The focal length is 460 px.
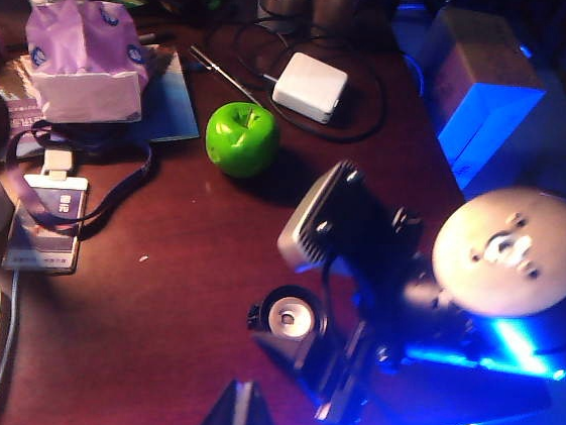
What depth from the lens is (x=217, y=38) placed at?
2.085 ft

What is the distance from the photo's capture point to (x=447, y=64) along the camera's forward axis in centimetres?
69.3

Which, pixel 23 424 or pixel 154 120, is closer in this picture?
pixel 23 424

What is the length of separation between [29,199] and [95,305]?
0.416 ft

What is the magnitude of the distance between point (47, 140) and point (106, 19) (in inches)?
5.80

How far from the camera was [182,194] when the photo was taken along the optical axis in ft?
1.632

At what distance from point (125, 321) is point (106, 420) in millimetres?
81

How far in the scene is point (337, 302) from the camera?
0.461 metres

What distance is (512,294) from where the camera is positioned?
187 mm

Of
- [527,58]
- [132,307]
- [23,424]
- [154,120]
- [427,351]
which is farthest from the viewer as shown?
[527,58]

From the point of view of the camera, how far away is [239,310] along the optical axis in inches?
17.35

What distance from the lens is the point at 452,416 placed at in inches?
16.49

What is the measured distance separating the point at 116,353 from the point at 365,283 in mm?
242

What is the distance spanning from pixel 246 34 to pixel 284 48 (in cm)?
5.7

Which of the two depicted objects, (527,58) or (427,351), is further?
(527,58)

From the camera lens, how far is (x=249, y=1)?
69.1cm

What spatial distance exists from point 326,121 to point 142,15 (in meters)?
0.299

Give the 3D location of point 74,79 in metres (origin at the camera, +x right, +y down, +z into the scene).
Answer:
(-0.201, -0.128, 0.442)

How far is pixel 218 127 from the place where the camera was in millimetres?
470

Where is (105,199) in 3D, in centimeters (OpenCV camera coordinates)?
(-18.1, -1.3, 46.9)

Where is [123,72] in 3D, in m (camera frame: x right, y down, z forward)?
(-0.161, -0.142, 0.465)

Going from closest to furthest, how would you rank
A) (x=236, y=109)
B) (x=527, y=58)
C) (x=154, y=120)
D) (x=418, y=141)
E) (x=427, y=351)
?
1. (x=427, y=351)
2. (x=236, y=109)
3. (x=154, y=120)
4. (x=418, y=141)
5. (x=527, y=58)
